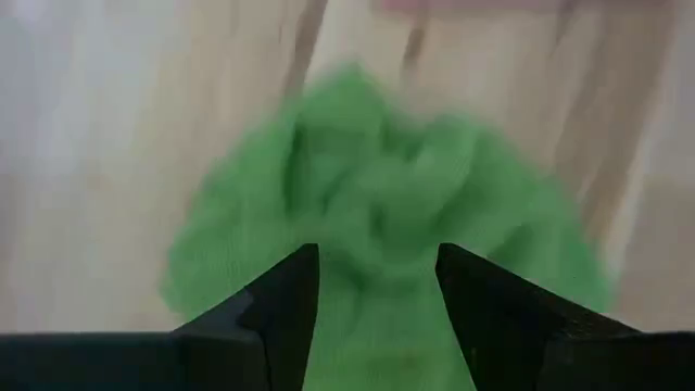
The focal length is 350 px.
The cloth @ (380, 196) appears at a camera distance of 6.9 inches.
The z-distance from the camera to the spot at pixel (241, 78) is 7.3 inches.
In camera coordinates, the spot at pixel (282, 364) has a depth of 2.7 inches.
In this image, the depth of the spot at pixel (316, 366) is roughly 6.9 inches.
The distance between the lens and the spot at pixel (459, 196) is 6.9 inches.
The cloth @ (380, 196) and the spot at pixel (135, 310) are 5.6 inches apart.
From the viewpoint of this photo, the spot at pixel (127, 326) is 7.3 inches away.
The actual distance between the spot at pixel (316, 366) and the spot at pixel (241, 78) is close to 6.0 inches.
